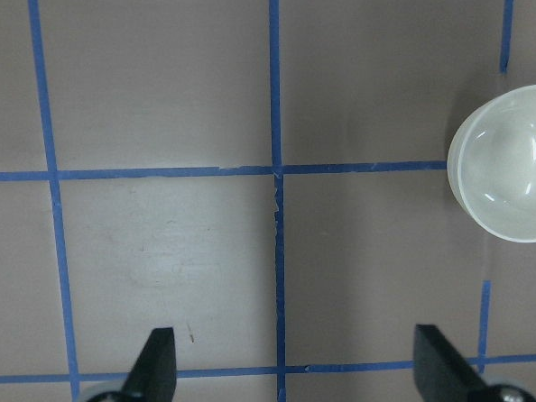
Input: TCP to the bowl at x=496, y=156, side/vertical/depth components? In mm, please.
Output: 247 mm to the right, 57 mm up, 312 mm forward
